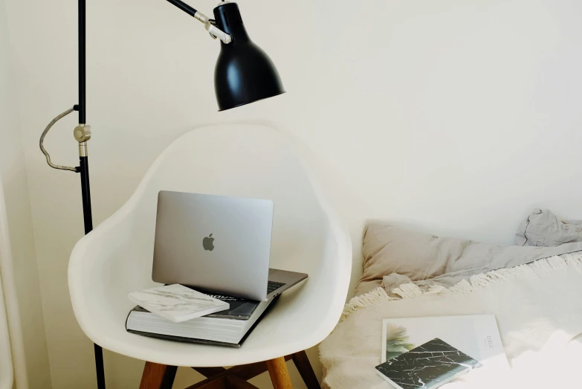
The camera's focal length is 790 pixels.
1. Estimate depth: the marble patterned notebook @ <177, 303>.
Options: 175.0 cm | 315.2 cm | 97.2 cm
175.0 cm
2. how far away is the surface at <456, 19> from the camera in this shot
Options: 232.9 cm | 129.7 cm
232.9 cm
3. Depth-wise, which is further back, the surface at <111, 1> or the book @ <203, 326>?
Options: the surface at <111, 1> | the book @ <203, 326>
the surface at <111, 1>
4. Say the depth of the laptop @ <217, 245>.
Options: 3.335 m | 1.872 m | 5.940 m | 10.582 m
1.872 m
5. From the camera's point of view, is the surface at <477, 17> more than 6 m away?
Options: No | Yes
No
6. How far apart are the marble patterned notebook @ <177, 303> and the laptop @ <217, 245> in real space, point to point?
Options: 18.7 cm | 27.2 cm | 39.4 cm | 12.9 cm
18.7 cm
